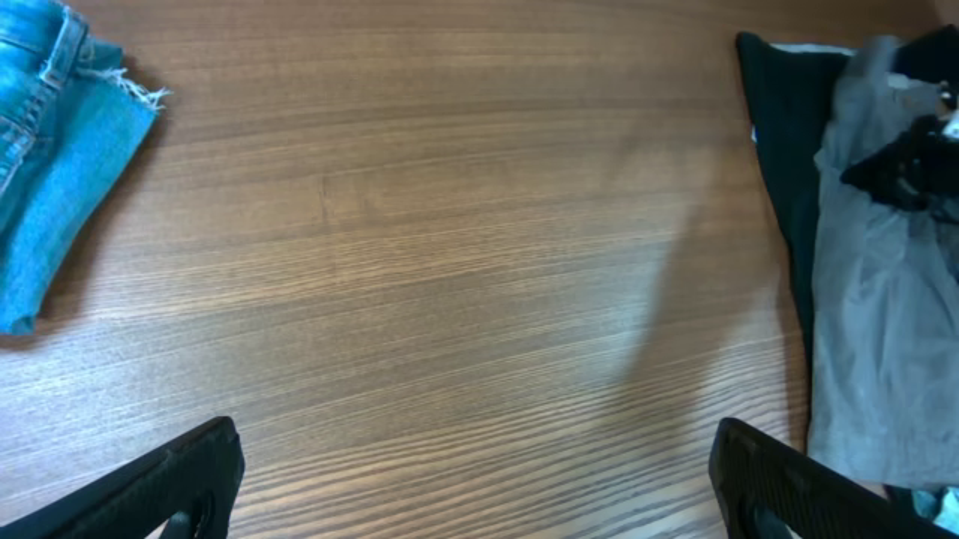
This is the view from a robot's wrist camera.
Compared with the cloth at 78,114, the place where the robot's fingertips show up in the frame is lower.
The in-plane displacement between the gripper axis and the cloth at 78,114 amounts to 28.6 cm to the left and 2.1 cm up.
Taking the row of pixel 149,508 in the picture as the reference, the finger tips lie above it.
